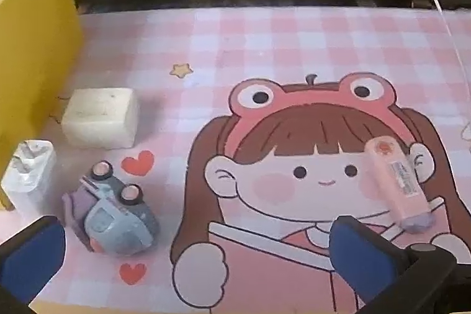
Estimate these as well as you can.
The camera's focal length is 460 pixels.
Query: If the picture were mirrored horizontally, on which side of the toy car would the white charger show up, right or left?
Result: right
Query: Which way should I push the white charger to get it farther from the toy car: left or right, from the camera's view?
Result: left
